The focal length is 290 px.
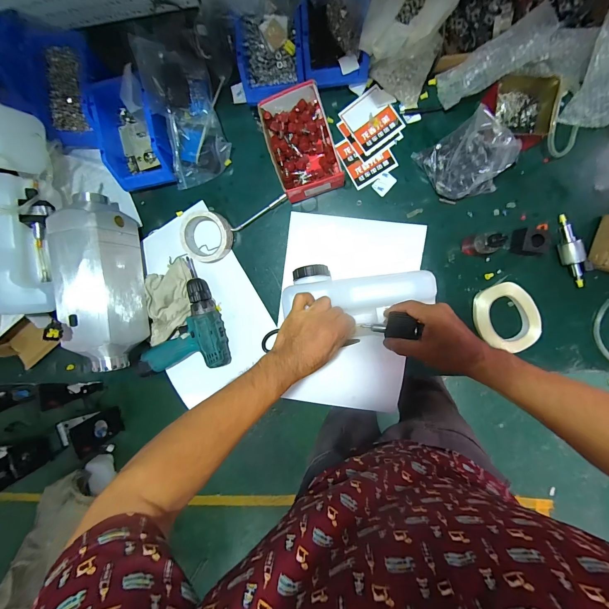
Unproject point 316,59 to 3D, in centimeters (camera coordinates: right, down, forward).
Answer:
(2.4, -48.0, 57.8)

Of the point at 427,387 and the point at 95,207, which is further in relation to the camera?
the point at 427,387

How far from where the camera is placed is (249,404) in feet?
1.238

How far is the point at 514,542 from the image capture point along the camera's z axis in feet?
0.680

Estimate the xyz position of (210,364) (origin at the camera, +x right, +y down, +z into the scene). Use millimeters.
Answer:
(-193, 123, 602)

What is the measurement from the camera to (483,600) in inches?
6.80

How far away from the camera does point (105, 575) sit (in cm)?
21.0

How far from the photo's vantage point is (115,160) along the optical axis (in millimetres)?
586

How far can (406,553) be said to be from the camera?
0.702 feet

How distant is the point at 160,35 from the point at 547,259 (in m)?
0.858

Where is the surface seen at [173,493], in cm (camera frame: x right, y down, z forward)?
(-13.1, 18.9, 29.5)

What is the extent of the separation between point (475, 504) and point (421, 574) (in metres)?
0.104

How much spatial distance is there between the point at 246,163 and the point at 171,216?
0.202m

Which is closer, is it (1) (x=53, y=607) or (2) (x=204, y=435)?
(1) (x=53, y=607)

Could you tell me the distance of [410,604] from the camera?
0.182m

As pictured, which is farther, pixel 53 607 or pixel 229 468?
pixel 229 468

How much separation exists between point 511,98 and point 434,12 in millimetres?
278

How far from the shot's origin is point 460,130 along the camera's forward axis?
1.640ft

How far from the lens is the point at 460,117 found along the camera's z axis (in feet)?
1.781

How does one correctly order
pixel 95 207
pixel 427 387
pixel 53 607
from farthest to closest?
pixel 427 387 → pixel 95 207 → pixel 53 607

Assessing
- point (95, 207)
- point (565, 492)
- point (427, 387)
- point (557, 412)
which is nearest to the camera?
point (557, 412)

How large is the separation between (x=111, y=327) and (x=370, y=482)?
1.629 ft

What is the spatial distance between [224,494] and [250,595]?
4.588 ft
